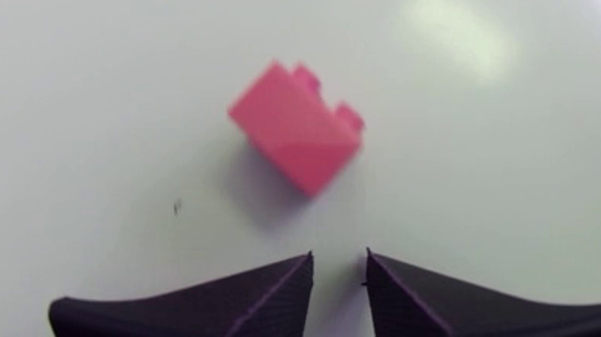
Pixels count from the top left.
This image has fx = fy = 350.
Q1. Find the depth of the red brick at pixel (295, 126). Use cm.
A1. Around 8.7 centimeters

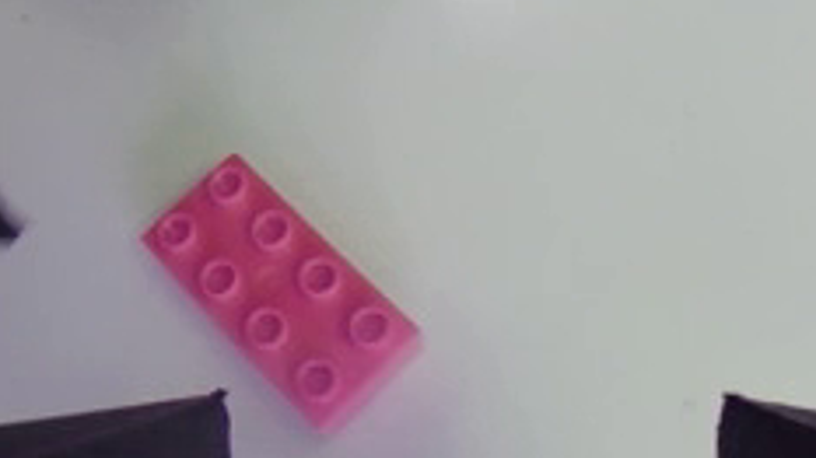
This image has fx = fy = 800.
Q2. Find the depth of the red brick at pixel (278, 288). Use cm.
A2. Around 16.9 centimeters

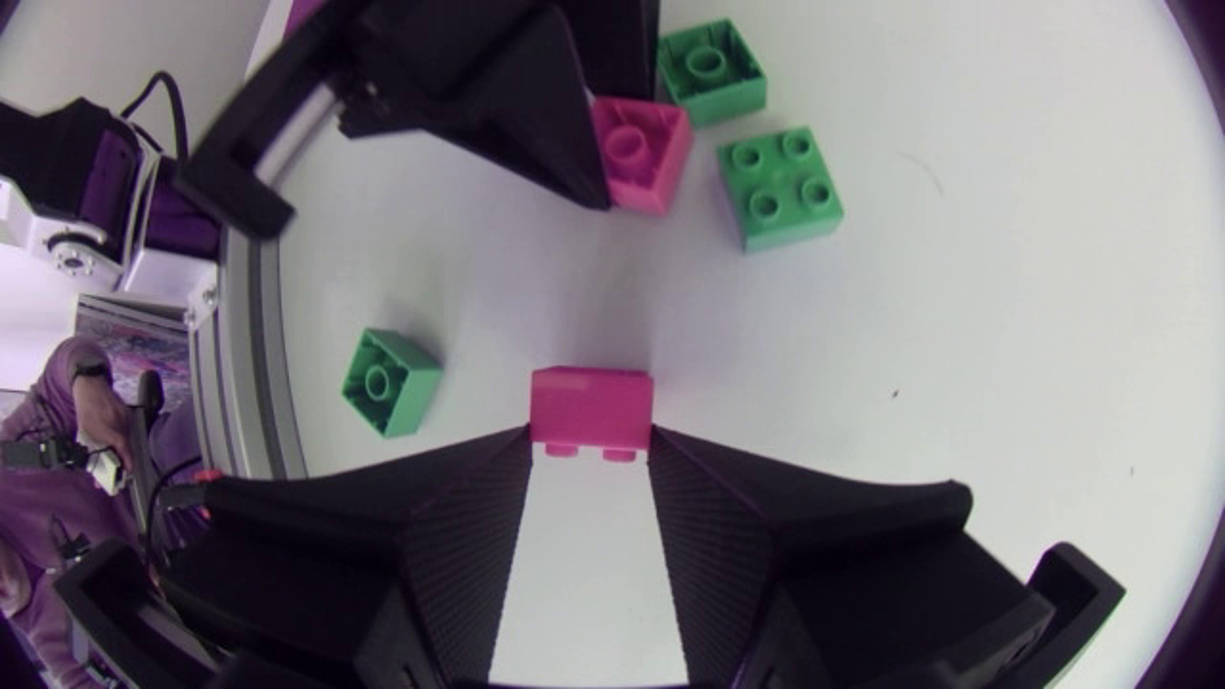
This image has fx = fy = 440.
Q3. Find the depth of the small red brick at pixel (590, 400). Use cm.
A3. Around 10.7 centimeters

